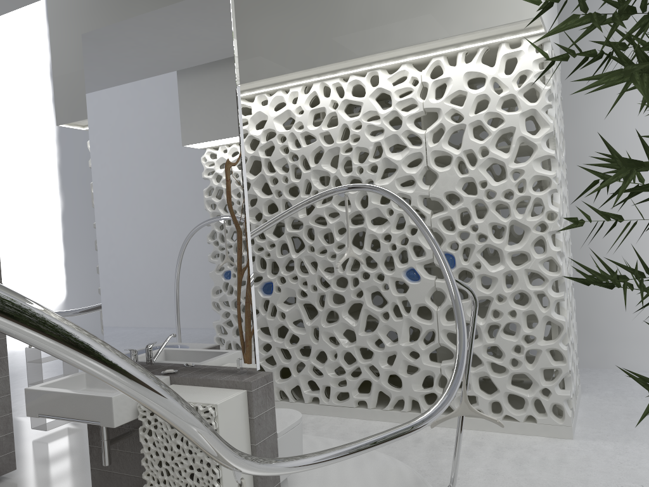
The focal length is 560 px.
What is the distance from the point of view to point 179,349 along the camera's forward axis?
3131 mm

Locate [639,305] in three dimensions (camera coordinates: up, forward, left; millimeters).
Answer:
(-666, 6057, -3398)

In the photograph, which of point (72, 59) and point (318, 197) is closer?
point (318, 197)

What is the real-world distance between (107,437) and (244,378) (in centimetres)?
85

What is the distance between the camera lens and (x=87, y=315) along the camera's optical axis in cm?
1000

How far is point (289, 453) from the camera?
10.6ft

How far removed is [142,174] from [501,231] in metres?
3.70

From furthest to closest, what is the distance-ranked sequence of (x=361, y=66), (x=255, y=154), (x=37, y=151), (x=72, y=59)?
(x=37, y=151), (x=72, y=59), (x=255, y=154), (x=361, y=66)

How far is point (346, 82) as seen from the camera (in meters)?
5.06

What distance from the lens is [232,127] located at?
2903 mm

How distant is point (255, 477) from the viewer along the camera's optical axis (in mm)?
2777

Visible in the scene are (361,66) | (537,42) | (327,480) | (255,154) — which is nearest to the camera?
(327,480)

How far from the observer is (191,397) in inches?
107

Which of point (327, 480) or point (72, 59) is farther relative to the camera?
point (72, 59)

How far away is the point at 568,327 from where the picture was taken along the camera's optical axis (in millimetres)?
4515

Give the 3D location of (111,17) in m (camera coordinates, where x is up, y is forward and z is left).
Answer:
(2.32, 5.78, 2.19)

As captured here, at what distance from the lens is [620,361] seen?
6169 mm

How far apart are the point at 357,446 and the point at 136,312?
160 centimetres

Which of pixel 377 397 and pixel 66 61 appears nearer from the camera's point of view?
pixel 377 397

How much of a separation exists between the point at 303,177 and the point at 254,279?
117cm

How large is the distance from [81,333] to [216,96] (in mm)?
2236

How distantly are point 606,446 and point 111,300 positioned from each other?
362cm

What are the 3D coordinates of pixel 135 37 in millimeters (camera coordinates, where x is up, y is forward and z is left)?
(1166, 3178, 1066)
